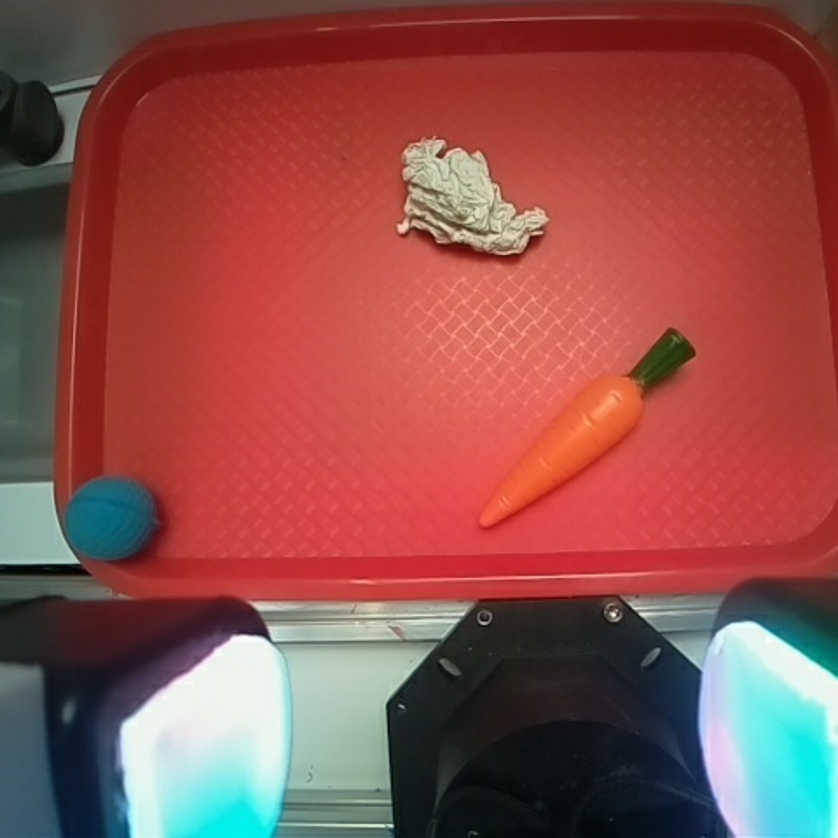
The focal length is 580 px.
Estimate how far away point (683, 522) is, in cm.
27.7
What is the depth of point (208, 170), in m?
0.30
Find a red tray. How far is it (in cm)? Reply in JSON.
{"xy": [292, 437], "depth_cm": 28.5}
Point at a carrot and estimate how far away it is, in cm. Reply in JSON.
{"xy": [582, 437], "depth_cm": 26.7}
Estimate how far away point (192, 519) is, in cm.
28.3
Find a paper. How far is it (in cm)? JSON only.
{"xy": [468, 203], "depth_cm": 28.0}
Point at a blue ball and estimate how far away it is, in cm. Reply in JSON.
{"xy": [112, 517], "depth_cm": 26.1}
